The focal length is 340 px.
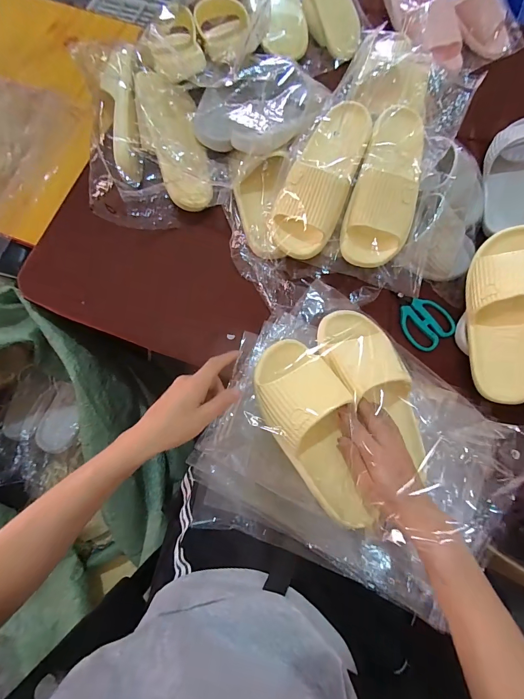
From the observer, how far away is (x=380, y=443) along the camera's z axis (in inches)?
15.35

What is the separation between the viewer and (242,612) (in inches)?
12.69

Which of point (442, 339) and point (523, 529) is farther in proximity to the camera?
point (523, 529)

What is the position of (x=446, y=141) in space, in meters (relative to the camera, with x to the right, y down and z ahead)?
(0.290, -0.328, 0.530)

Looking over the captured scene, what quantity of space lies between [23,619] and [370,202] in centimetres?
109.0

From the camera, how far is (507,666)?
0.924ft

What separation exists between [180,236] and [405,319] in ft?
1.38

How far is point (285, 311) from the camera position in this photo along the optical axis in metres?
0.55

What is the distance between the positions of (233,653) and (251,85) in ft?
2.46

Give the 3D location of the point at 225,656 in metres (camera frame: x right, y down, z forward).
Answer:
(-0.033, 0.272, 0.298)

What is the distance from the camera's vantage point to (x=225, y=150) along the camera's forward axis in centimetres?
59.2

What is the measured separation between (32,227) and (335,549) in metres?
0.79

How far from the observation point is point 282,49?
0.71 m

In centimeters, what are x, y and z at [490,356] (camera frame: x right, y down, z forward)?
(34.7, 1.1, 51.0)

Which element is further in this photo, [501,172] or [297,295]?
[501,172]

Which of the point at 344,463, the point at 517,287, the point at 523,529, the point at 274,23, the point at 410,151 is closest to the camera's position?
the point at 344,463

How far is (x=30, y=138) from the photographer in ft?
2.21

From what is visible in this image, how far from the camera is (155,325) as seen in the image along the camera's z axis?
581 millimetres

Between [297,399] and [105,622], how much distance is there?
1.259 ft

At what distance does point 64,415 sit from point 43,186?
481mm

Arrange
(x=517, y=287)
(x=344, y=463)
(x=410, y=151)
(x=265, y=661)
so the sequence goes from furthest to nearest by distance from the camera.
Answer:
(x=410, y=151) > (x=517, y=287) > (x=344, y=463) > (x=265, y=661)

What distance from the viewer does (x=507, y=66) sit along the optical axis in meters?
0.74

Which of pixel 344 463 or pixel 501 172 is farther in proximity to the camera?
pixel 501 172
